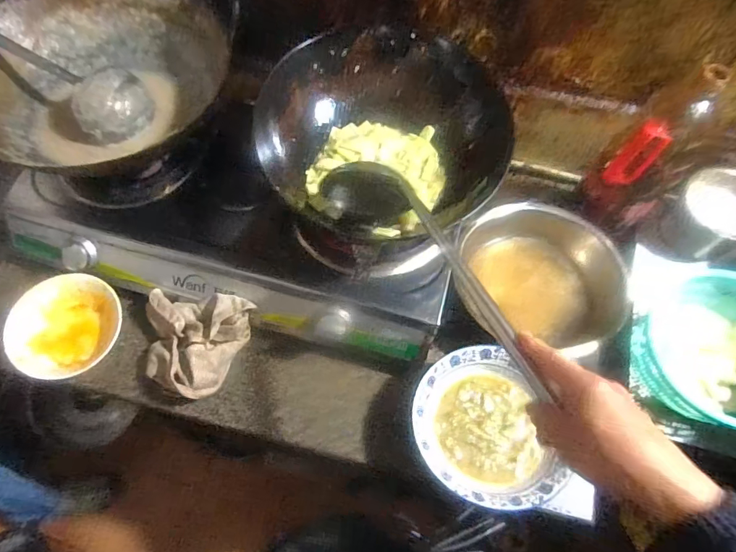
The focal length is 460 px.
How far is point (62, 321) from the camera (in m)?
0.689
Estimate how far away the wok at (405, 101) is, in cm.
66.7
